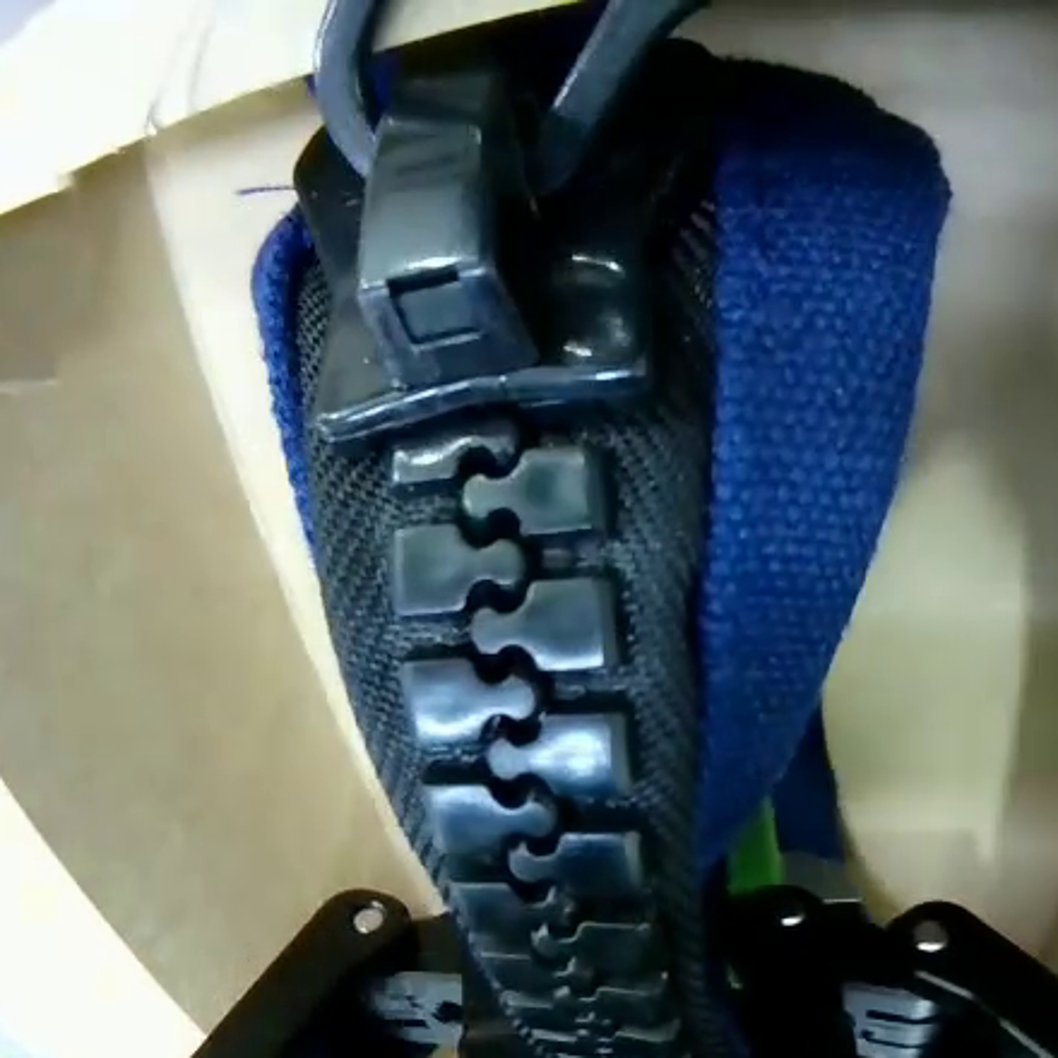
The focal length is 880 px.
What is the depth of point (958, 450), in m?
0.135
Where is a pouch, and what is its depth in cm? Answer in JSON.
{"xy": [590, 482], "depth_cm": 5.8}
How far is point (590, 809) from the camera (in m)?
0.064
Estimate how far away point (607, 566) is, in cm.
6.0
